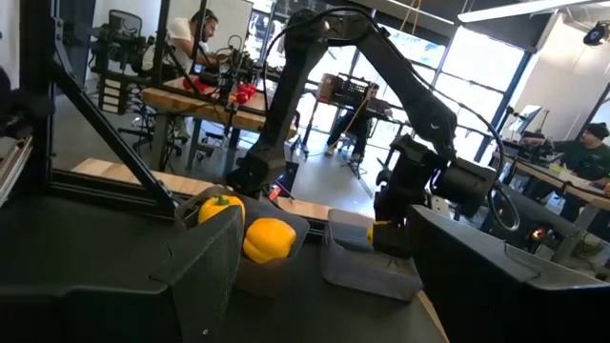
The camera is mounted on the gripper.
Input: Horizontal and vertical move so the jaws point at the grey bin at column 358, row 268 in centimeters?
Output: 8.1 centimeters right, 28.4 centimeters down
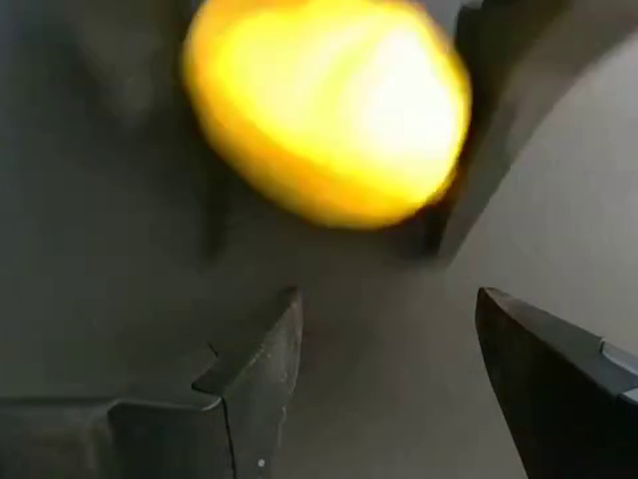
Input: Horizontal and vertical move so the jaws point at the yellow lemon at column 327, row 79 in centimeters?
Output: 1.7 centimeters left, 5.5 centimeters up
